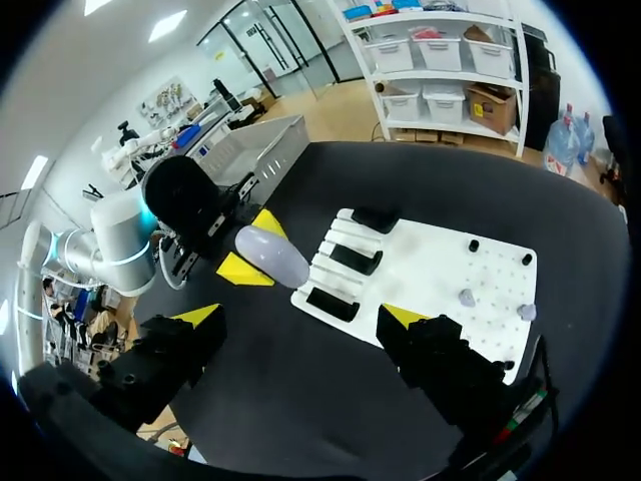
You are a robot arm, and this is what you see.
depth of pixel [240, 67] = 319.9 centimeters
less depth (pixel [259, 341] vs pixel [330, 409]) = Pixel [330, 409]
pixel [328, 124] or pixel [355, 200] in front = Pixel [355, 200]
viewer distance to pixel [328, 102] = 248.7 centimeters
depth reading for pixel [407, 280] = 21.7 centimeters
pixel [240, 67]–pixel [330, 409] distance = 491.6 centimeters
